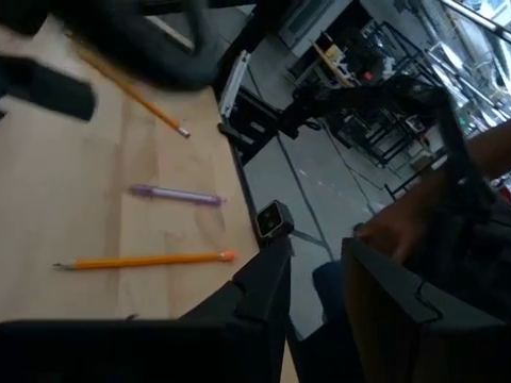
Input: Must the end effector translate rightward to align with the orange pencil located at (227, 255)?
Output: no
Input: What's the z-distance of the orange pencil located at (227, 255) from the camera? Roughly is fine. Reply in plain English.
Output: Relative to the camera, the orange pencil located at (227, 255) sits at a depth of 426mm.
